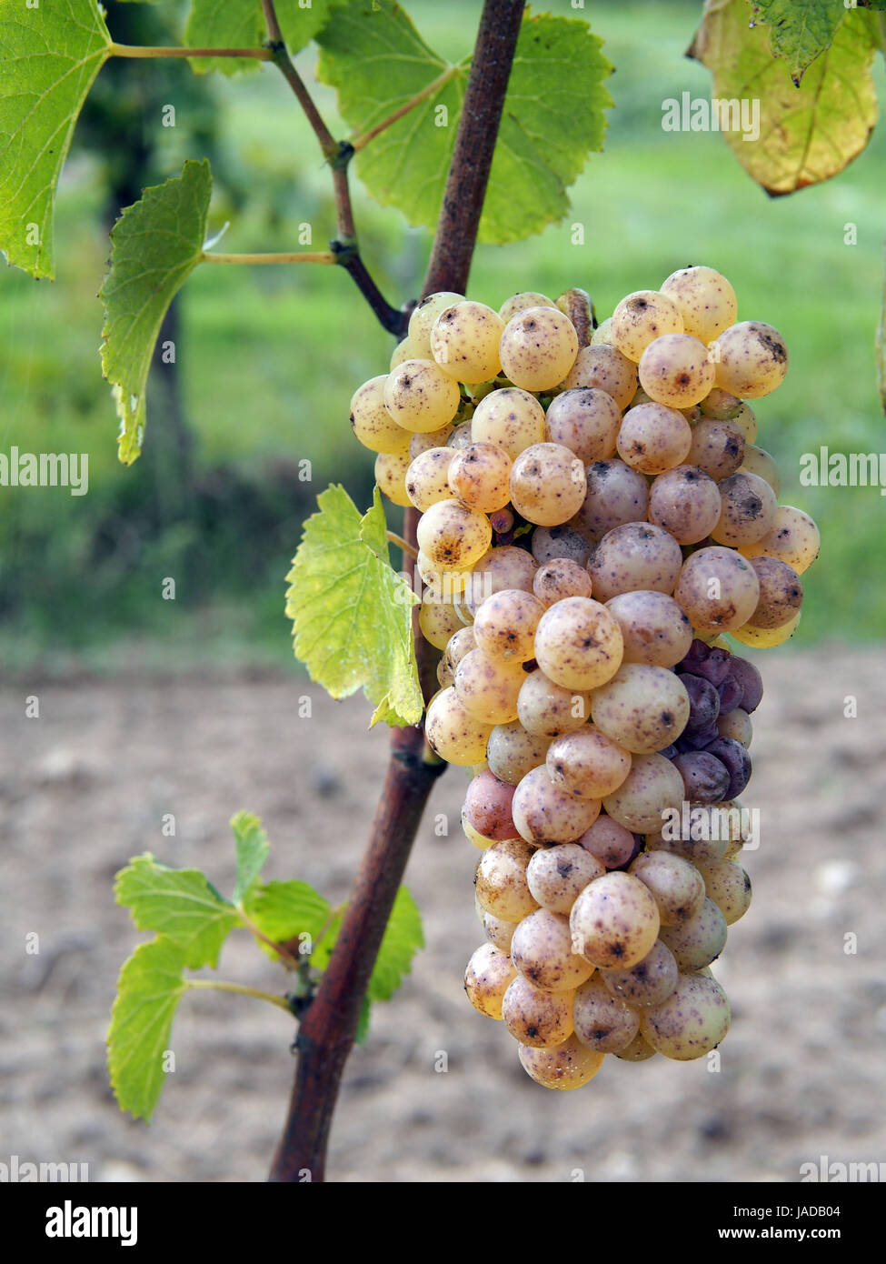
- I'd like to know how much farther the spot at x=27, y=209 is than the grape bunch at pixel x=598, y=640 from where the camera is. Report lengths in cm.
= 8.2
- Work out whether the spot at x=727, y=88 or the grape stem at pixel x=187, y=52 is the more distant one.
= spot at x=727, y=88
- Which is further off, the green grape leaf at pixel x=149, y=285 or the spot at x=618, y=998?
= green grape leaf at pixel x=149, y=285
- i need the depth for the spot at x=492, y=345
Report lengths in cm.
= 35.9
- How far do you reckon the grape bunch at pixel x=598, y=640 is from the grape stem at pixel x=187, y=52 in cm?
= 17.4
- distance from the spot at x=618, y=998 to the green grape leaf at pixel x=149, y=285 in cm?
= 19.8
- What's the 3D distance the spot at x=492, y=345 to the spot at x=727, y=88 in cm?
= 15.8
